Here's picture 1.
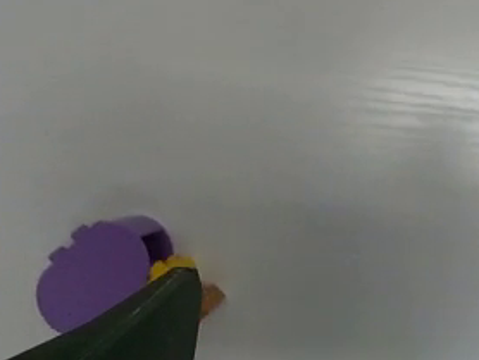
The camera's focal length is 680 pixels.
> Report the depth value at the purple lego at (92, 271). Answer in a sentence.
The purple lego at (92, 271) lies at roughly 33.6 centimetres from the camera.
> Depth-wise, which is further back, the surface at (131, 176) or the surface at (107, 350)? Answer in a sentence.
Comparing how far the surface at (131, 176) and the surface at (107, 350) are from the camera, the farther is the surface at (131, 176).
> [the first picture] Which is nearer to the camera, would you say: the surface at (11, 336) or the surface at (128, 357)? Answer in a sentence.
Depth-wise, of the surface at (11, 336) and the surface at (128, 357), the nearer is the surface at (128, 357).
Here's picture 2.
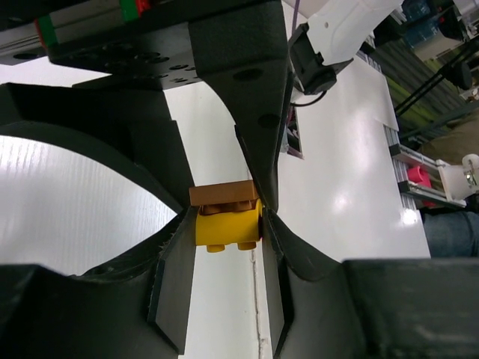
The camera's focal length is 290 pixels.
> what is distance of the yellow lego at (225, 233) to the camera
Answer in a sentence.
The yellow lego at (225, 233) appears at a camera distance of 13.8 centimetres.
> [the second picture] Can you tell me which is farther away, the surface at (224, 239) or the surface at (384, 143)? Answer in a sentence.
Comparing the surface at (224, 239) with the surface at (384, 143), the object at greater depth is the surface at (384, 143).
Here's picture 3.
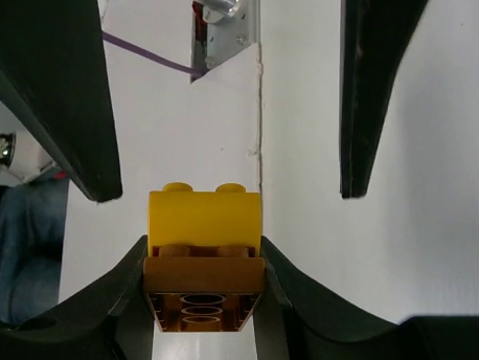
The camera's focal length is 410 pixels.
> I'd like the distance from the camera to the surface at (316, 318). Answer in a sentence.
The image puts the surface at (316, 318) at a depth of 7.8 centimetres.
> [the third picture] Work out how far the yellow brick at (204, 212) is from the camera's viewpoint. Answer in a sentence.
The estimated depth of the yellow brick at (204, 212) from the camera is 11.4 centimetres.
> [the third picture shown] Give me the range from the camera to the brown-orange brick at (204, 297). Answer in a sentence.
The brown-orange brick at (204, 297) lies at roughly 11.5 centimetres from the camera.
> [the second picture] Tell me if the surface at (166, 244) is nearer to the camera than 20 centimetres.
yes
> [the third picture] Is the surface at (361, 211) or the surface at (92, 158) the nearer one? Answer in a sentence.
Of the surface at (361, 211) and the surface at (92, 158), the lower depth value goes to the surface at (92, 158).
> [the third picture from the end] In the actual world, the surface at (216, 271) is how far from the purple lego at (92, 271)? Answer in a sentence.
The straight-line distance between the surface at (216, 271) and the purple lego at (92, 271) is 5.9 centimetres.
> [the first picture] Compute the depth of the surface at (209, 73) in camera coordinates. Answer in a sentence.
The image puts the surface at (209, 73) at a depth of 34.5 centimetres.
